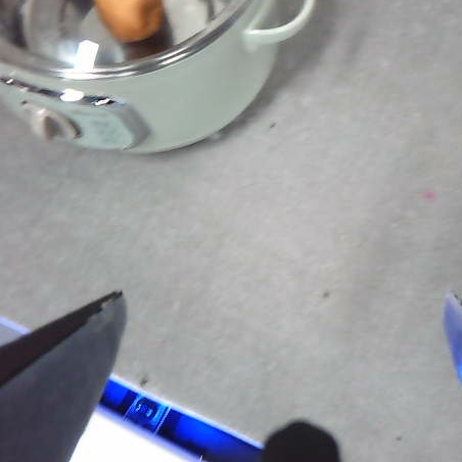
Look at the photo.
For the TCP to aim directly at the pot handle, the required in-plane correction is 1.4 centimeters left and 7.3 centimeters up.
The fingertips would draw level with the pot handle after a forward move of 23.2 centimeters.
